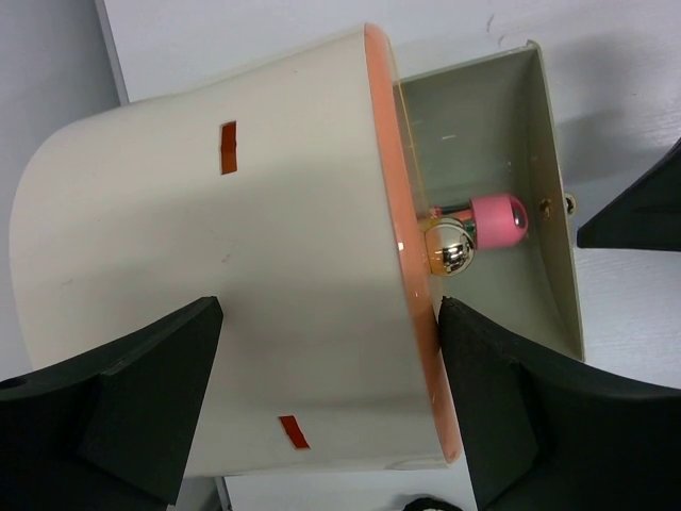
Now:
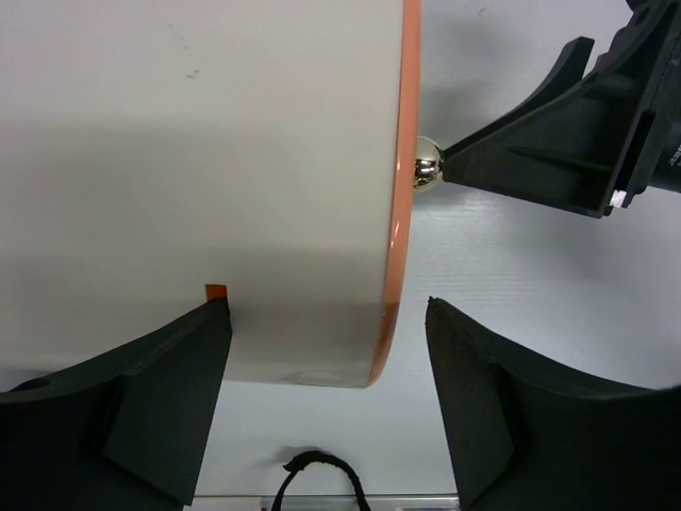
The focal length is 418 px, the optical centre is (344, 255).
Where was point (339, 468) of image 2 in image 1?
out of view
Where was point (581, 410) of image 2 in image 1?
on the gripper
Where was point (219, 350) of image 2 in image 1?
on the gripper
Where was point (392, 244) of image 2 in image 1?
moved
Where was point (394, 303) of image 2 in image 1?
moved
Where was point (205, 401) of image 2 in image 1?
on the gripper
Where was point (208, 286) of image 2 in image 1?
moved
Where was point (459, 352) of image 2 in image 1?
on the gripper
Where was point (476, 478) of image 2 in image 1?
on the gripper
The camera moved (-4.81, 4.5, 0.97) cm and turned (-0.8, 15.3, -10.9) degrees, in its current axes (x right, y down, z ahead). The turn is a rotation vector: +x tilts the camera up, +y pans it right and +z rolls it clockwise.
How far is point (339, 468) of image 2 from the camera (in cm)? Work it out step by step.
Same point in image 1: out of view, so can't triangulate
Depth ≈ 41.1 cm
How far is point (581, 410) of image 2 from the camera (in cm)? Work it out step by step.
Same point in image 1: it moves with the camera, so can't triangulate
Depth ≈ 5.3 cm
